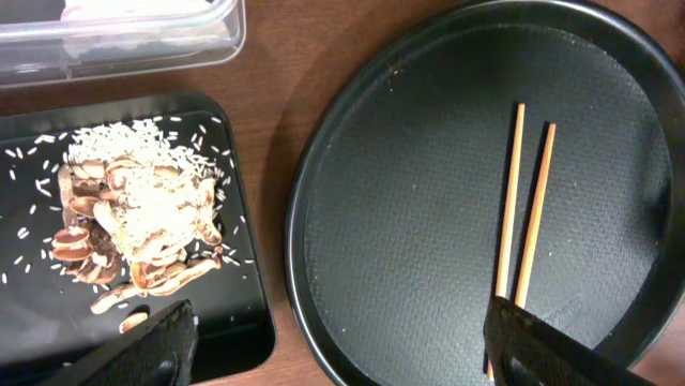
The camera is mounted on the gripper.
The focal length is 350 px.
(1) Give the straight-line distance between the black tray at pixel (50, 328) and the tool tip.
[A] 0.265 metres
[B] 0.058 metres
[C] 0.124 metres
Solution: [A]
